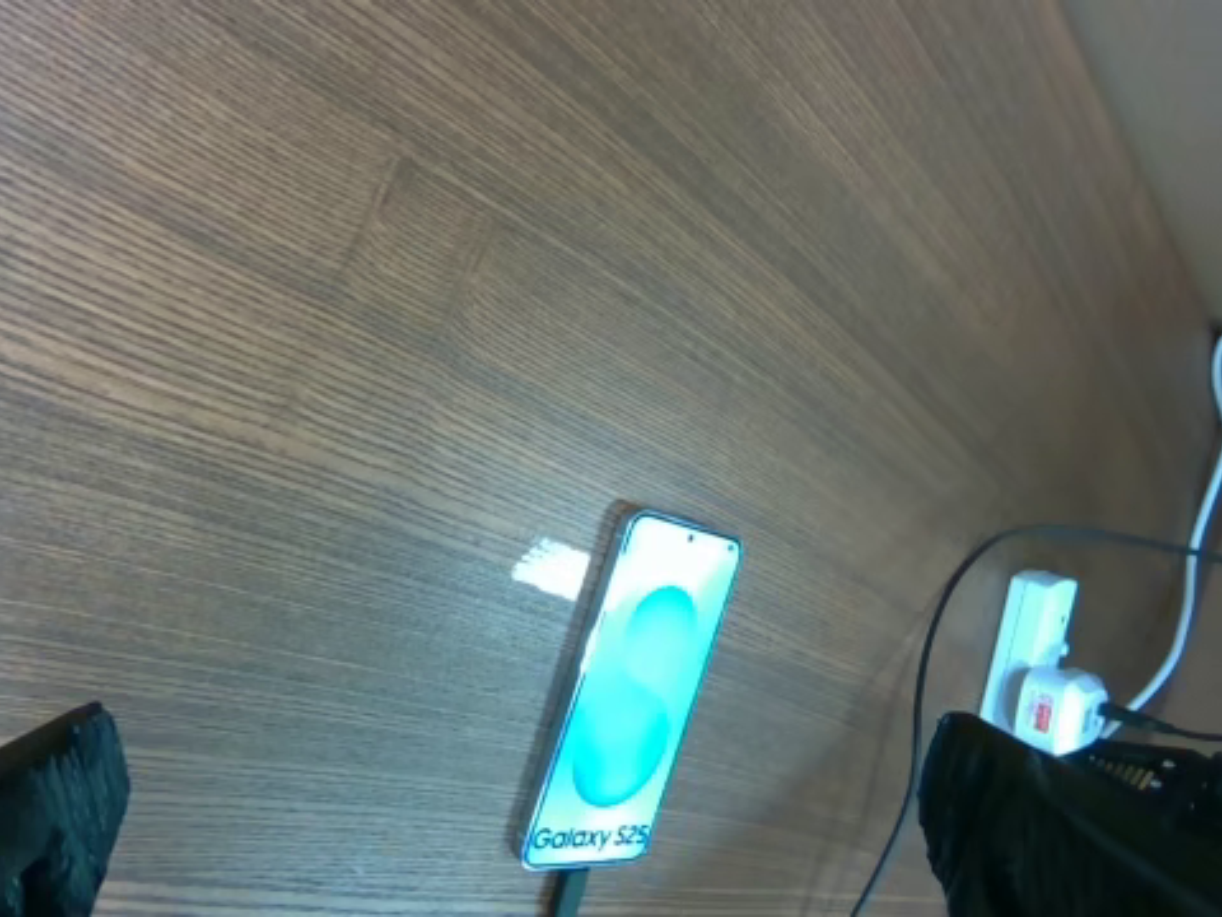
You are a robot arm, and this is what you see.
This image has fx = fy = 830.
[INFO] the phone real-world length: 5.7 inches
